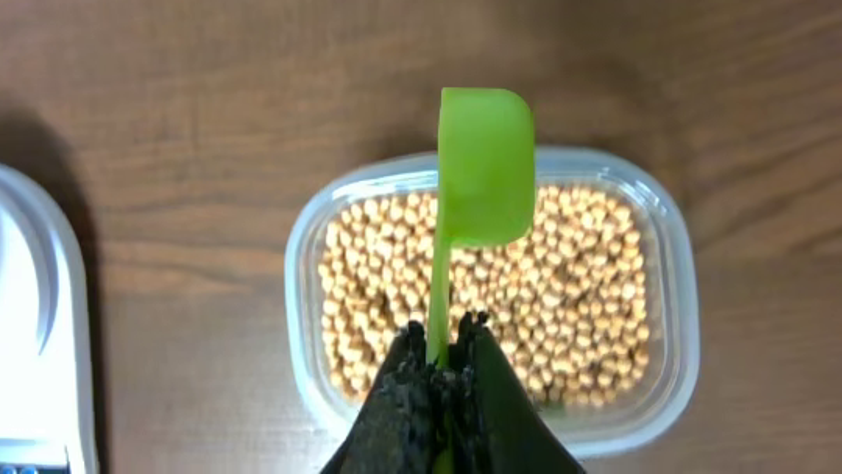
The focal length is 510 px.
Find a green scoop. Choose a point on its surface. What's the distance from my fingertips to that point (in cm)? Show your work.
Where the fingertips would meet: at (427, 376), depth ≈ 9.5 cm
Green scoop: at (484, 169), depth ≈ 11.3 cm
Forward = object depth - fingertip depth = 11.3 - 9.5 = 1.8 cm
Right of the fingertips ≈ 1.3 cm
Down from the fingertips ≈ -4.0 cm
Straight-line distance = √(forward² + right² + down²) = √(1.8² + 1.3² + (-4.0)²) = 4.6 cm
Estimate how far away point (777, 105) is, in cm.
24.9
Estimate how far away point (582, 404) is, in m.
0.21
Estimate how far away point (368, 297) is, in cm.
22.2
